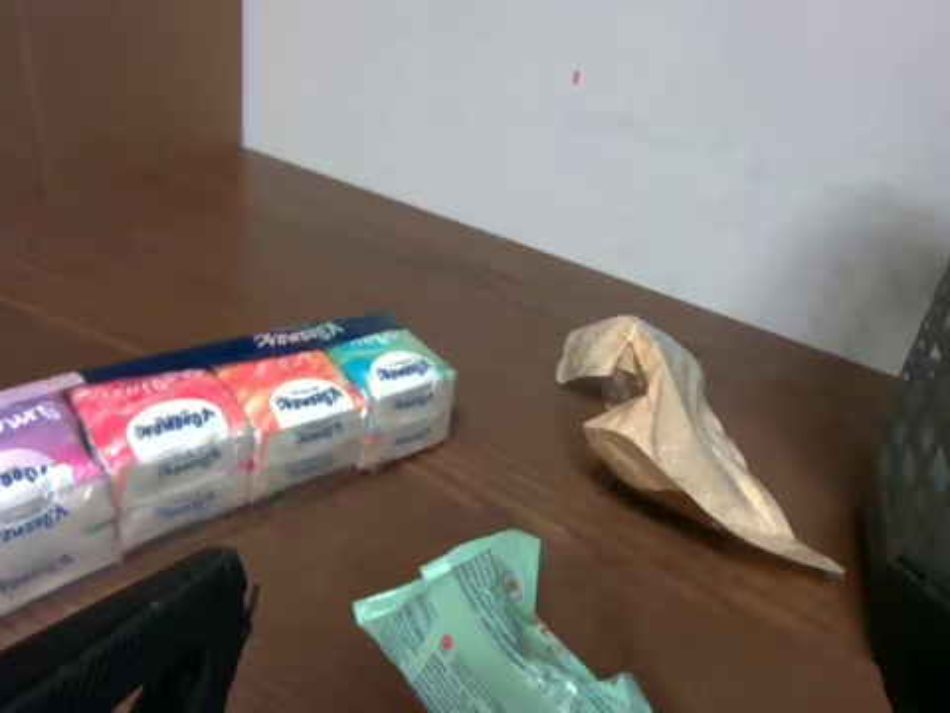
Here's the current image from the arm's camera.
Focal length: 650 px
### Which vertical line of a 3x3 composition grid lies farther from the tissue pack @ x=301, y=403: right or left?
(A) left
(B) right
(B) right

### Which way would a fan aimed from the tissue pack at the beige packet @ x=662, y=442 push the air, right or left as seen by the camera?
(A) left
(B) right
(B) right

### Which way, left or right, should a helper shove the beige packet @ x=662, y=442, as seen by the camera, so the gap between it and the gripper shrinks?
(A) left
(B) right
(A) left

